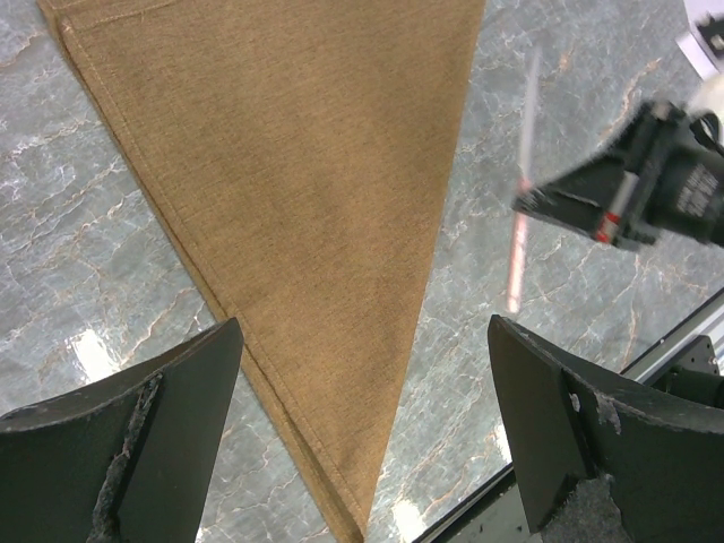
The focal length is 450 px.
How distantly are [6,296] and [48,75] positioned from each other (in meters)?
0.149

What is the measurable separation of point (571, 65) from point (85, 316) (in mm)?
546

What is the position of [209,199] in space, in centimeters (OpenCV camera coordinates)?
(-11.9, -5.5, 33.4)

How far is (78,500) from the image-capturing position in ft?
0.218

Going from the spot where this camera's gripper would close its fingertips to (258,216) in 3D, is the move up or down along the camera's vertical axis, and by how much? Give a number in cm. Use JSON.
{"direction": "up", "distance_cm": 6.3}

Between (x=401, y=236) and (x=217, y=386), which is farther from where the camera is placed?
(x=401, y=236)

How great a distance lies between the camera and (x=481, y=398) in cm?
44.5

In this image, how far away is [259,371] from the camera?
13.74 inches

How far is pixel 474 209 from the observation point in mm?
443

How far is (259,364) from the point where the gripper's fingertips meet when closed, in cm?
22.2

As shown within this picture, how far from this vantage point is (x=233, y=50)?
13.45 inches

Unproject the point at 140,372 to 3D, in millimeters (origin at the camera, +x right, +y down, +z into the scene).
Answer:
(-50, 22, 97)

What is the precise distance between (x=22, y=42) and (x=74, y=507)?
0.341 metres

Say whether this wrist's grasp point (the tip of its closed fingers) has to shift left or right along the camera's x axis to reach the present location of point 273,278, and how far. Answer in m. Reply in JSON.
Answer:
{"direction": "left", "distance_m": 0.074}

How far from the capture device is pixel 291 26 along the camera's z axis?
362 millimetres

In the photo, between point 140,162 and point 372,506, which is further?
point 372,506

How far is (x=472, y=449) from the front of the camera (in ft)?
1.440

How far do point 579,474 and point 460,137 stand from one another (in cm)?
39.5

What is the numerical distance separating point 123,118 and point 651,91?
61.2cm

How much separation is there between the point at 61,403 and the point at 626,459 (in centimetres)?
9.7

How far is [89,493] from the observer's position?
0.226 feet

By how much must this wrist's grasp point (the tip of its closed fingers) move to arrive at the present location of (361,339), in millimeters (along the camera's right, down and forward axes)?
(-4, 40, 237)

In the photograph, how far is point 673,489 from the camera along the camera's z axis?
6.0cm

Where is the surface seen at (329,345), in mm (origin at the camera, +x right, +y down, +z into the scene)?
(-32, 61, 374)

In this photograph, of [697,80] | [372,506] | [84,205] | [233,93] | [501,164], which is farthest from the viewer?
[697,80]

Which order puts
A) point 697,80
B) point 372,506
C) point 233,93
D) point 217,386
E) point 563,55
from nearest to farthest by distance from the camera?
1. point 217,386
2. point 233,93
3. point 372,506
4. point 563,55
5. point 697,80

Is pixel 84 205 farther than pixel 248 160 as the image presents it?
No
